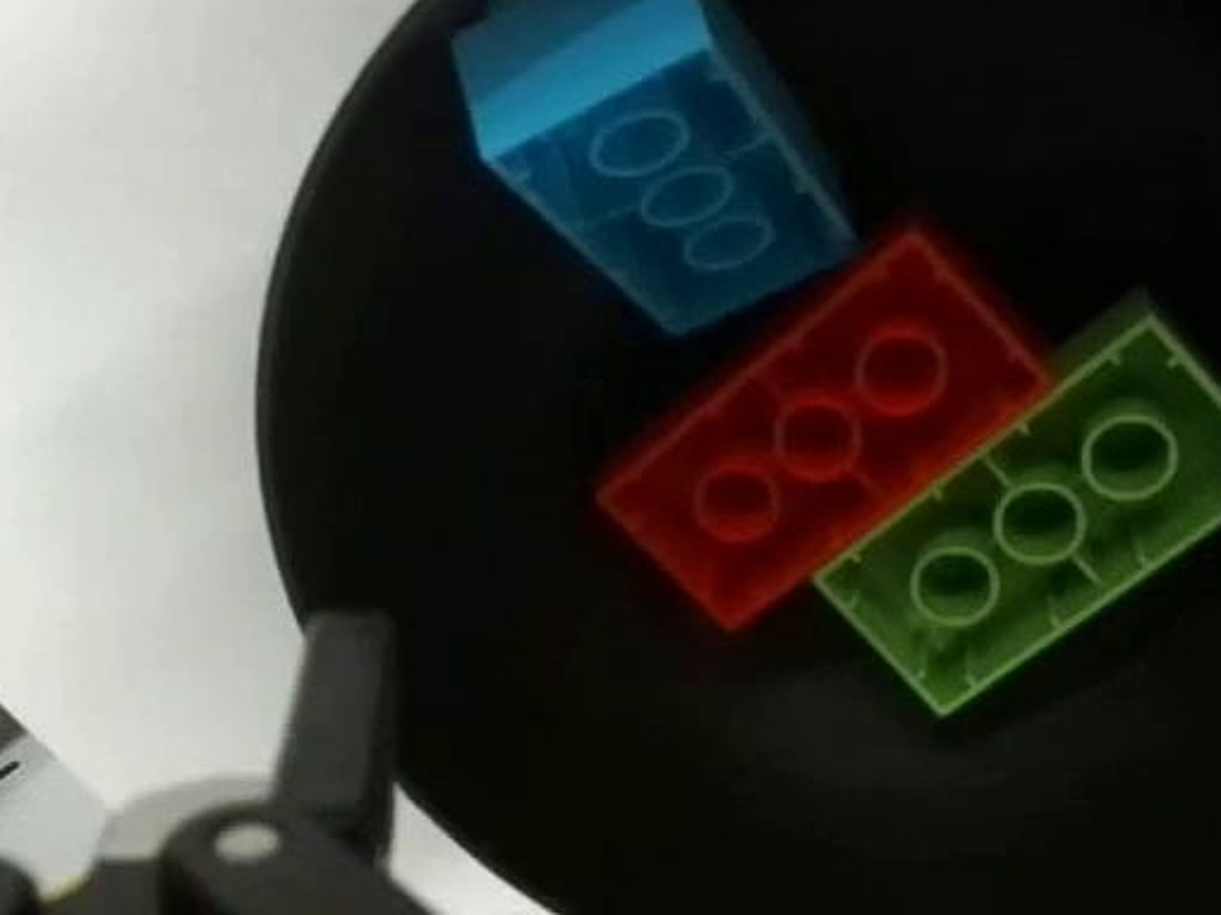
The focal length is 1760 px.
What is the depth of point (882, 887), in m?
0.277
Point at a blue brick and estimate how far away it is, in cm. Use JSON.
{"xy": [642, 130], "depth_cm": 22.7}
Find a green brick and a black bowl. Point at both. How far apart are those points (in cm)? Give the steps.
Green brick: at (1121, 473), depth ≈ 25.8 cm
Black bowl: at (1152, 41), depth ≈ 24.1 cm
Difference in the image plane ≈ 5.8 cm
Depth difference = 25.8 - 24.1 = 1.7 cm
Straight-line distance = √(difference in the image plane² + depth difference²) = √(5.8² + 1.7²) = 6.0 cm
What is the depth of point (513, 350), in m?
0.276
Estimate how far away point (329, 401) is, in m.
0.243
